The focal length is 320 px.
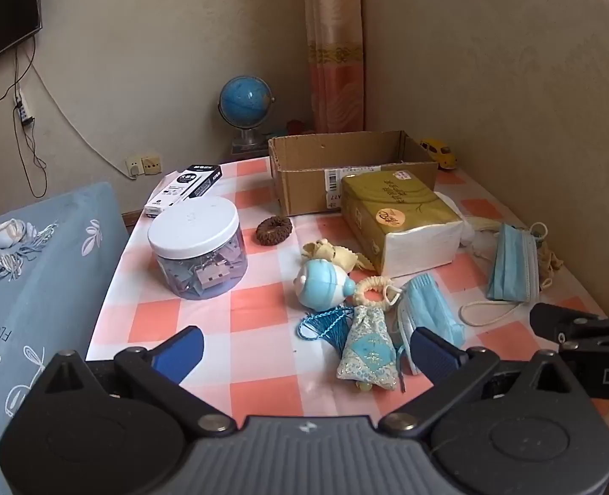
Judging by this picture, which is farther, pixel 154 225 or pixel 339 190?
pixel 339 190

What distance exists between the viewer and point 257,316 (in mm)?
298

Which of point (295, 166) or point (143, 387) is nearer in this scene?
point (143, 387)

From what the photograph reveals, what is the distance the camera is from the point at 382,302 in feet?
0.933

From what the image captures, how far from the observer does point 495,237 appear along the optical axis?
1.204ft

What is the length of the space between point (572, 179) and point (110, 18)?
1.581m

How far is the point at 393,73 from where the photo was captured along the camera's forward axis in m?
0.731

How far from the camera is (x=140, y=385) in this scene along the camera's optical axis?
71mm

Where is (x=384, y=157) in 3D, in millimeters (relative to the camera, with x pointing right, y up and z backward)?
(140, 158, -530)

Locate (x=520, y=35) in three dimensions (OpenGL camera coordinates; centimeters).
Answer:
(31.0, 30.9, -29.7)

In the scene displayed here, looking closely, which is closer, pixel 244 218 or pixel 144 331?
pixel 144 331

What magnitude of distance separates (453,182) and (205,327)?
451 mm

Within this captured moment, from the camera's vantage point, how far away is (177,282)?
1.013 feet

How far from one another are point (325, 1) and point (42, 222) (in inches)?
40.56

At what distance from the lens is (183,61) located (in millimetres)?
1098

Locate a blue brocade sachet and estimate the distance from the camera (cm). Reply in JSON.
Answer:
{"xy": [369, 354], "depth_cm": 22.6}

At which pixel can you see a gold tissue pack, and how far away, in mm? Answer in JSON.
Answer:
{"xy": [400, 219], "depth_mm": 305}

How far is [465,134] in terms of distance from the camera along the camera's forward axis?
508 mm

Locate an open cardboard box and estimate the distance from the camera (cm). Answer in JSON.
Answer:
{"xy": [354, 169], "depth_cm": 39.5}

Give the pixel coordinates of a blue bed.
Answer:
[35,287]

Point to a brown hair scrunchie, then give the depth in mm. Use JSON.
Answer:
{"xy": [273, 229], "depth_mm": 397}

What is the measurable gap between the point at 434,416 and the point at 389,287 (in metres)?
0.247

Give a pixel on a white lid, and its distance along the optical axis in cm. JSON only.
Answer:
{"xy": [199, 247], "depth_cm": 28.3}
